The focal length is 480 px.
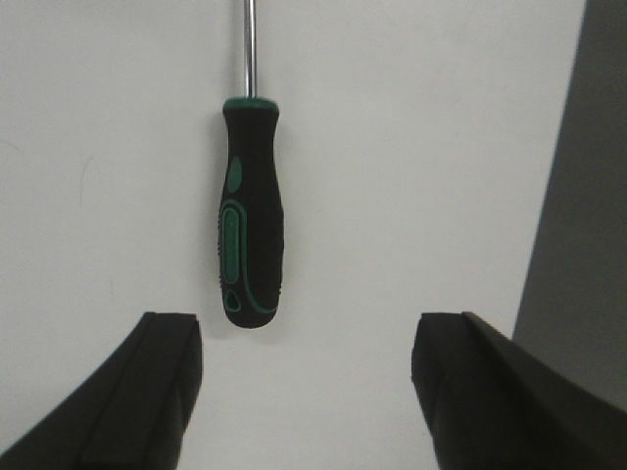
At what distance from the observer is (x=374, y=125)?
0.873 feet

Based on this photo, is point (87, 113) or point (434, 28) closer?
point (87, 113)

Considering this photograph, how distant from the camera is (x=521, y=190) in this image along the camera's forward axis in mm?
294

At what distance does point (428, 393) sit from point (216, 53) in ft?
0.648

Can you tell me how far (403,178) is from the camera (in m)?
0.273

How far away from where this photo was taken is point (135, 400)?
0.082m

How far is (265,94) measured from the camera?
0.250 meters

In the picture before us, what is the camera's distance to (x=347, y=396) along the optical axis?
0.275m

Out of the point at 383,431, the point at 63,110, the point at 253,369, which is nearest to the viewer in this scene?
the point at 63,110

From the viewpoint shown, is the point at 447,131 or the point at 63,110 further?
the point at 447,131

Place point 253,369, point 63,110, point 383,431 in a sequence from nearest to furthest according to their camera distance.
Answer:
point 63,110 < point 253,369 < point 383,431

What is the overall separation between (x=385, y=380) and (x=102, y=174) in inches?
7.43

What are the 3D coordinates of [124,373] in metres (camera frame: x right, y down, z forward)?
(-0.034, 0.028, 0.089)

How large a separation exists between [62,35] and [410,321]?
23.1cm

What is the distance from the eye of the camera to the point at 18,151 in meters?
0.222

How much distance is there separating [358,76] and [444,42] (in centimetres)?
5.5

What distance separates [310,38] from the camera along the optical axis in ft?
0.831

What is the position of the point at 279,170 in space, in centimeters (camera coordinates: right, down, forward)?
(-1.8, -2.5, 25.4)

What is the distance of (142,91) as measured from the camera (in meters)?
0.234

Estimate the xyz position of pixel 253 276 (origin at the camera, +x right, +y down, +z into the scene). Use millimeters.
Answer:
(-28, 27, 228)

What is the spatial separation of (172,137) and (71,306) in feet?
0.311

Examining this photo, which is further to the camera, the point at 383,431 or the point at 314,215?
the point at 383,431

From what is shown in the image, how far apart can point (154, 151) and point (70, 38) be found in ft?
0.203
